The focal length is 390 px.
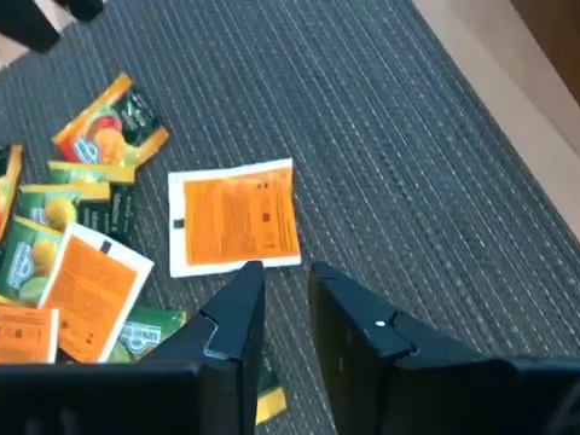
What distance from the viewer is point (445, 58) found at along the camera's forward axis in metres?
0.247

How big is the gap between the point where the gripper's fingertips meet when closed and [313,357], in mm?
131

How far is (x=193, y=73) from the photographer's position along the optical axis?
0.278 m

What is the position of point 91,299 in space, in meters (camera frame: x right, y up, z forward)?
(-0.129, -0.053, 0.246)

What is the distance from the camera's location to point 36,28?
10.9 centimetres

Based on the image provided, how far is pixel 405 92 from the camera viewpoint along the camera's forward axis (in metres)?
0.247

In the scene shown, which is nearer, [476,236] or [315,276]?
[315,276]

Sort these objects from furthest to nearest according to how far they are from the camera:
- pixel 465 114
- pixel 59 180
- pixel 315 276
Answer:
pixel 59 180 → pixel 465 114 → pixel 315 276

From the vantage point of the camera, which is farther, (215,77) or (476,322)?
(215,77)

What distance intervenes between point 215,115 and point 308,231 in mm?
104

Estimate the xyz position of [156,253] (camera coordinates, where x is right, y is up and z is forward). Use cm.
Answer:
(-8.9, -2.4, 25.6)

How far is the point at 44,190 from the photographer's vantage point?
0.269m

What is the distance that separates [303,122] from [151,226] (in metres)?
0.122

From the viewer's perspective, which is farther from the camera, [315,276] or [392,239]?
[392,239]

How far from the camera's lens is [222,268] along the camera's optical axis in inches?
9.58

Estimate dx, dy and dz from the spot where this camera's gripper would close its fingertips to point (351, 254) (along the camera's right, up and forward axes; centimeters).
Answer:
(3.5, -0.3, 12.4)

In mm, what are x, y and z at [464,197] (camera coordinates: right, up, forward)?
(96, 11, 229)

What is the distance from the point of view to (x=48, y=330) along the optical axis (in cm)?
24.6

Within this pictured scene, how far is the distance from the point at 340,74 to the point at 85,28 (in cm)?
21.4

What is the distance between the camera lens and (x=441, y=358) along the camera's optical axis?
0.203 ft

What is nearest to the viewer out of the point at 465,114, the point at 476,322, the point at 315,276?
the point at 315,276

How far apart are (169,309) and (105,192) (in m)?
0.091

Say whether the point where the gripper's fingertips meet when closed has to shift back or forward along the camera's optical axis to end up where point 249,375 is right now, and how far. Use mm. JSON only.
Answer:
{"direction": "back", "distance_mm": 39}

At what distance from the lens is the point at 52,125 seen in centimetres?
29.3

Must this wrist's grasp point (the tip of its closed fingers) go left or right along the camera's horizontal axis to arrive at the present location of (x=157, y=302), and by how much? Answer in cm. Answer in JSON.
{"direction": "left", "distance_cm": 8.5}

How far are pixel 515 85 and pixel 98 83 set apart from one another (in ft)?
0.929

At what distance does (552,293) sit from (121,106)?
0.951 ft
